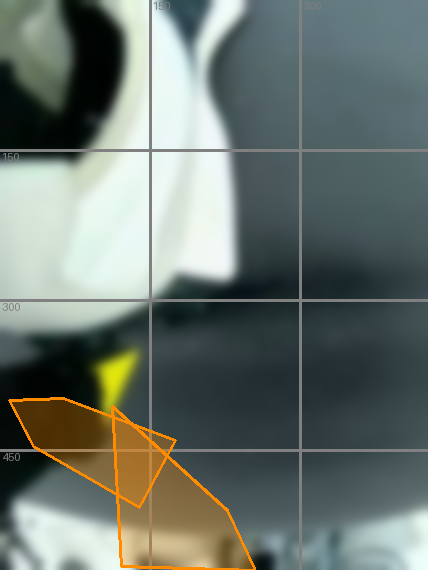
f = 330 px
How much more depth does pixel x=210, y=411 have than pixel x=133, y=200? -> 7.1 centimetres.
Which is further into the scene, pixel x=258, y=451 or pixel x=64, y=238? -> Pixel x=258, y=451.
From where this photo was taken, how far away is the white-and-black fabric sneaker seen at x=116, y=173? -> 6.6 centimetres.
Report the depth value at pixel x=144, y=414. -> 15.1 centimetres.
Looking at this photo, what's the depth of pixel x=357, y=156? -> 13.0 centimetres.
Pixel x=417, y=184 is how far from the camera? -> 12.4 centimetres.
